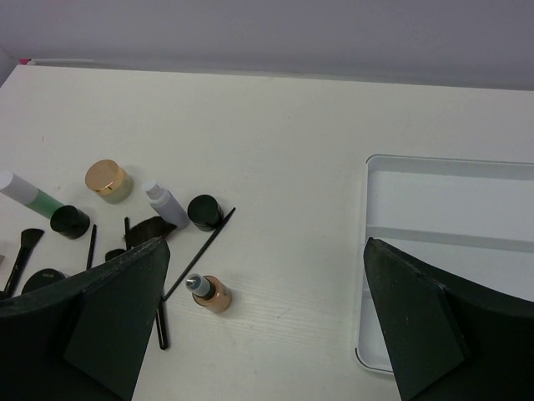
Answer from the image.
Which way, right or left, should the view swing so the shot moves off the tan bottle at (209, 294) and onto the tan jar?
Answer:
left
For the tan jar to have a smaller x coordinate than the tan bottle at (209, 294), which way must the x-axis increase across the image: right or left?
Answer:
right
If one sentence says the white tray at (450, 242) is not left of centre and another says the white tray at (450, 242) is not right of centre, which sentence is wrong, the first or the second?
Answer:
the second
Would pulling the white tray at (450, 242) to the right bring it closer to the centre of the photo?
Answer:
no
